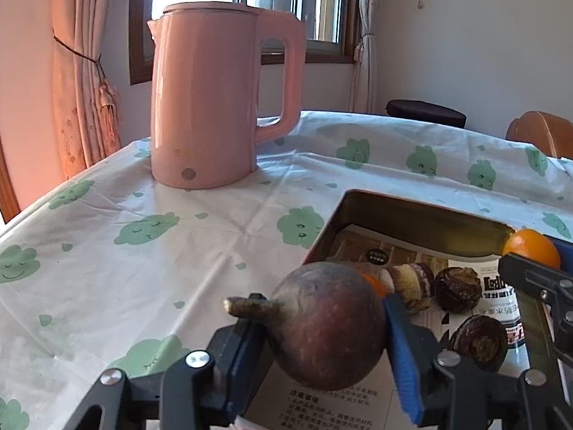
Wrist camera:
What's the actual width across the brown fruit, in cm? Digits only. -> 4.3
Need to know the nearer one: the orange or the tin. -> orange
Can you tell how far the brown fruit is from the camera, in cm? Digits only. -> 9.1
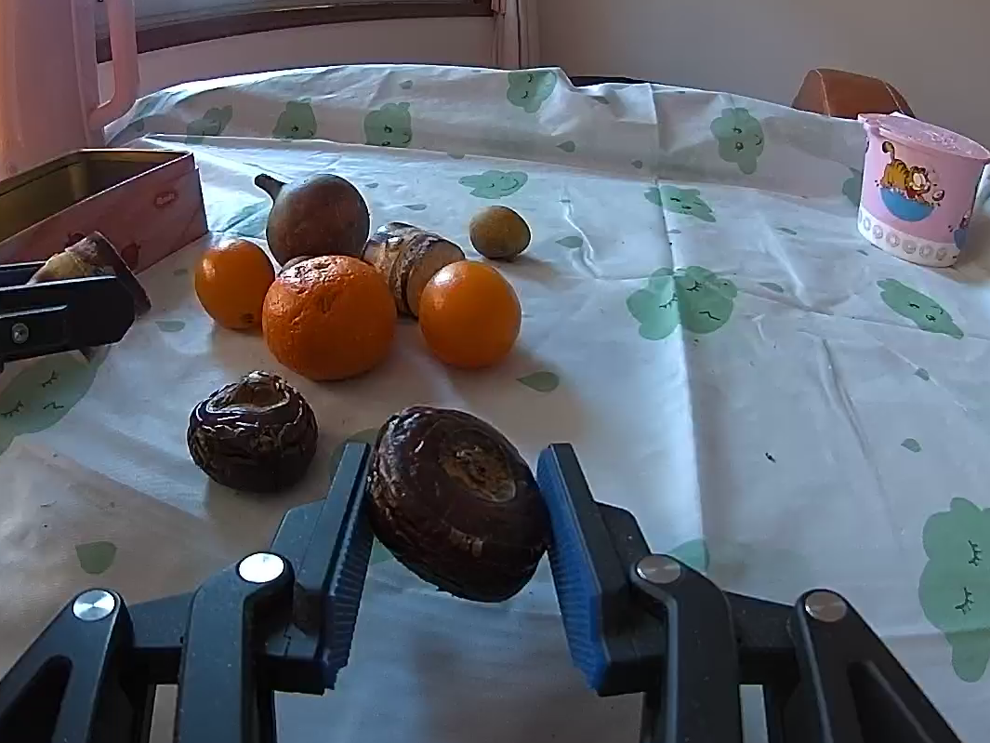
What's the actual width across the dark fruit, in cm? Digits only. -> 3.6
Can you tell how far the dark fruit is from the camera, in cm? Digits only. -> 9.3
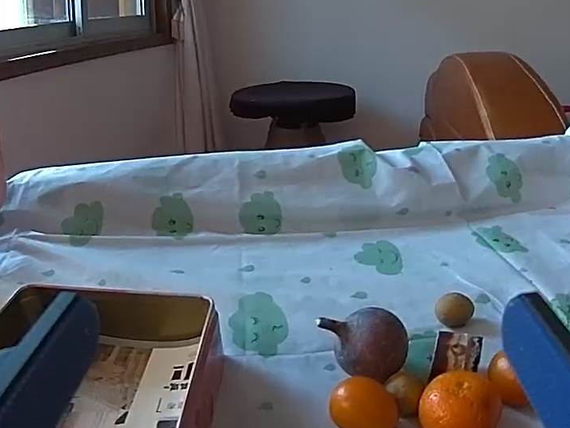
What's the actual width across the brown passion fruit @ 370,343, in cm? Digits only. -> 4.6
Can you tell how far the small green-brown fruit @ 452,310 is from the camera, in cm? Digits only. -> 33.2
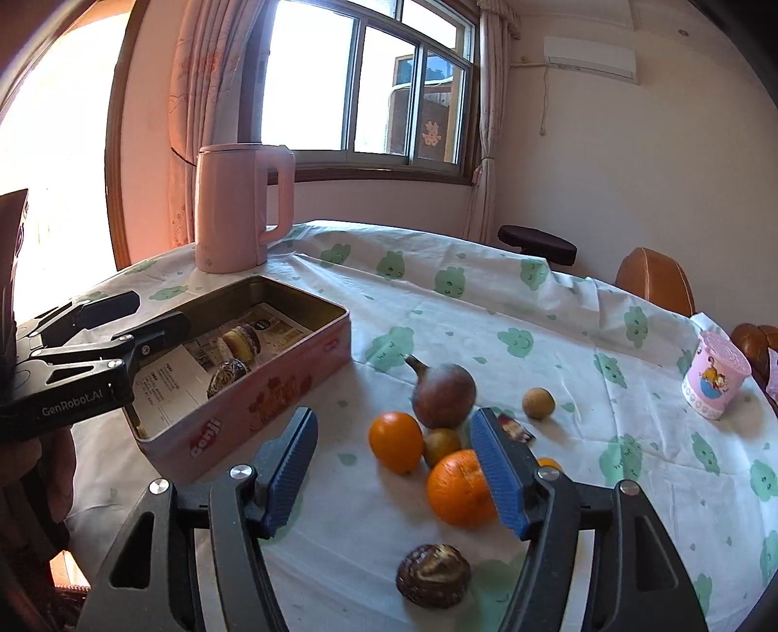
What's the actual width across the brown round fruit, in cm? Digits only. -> 4.3
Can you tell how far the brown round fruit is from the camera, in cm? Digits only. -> 18.7
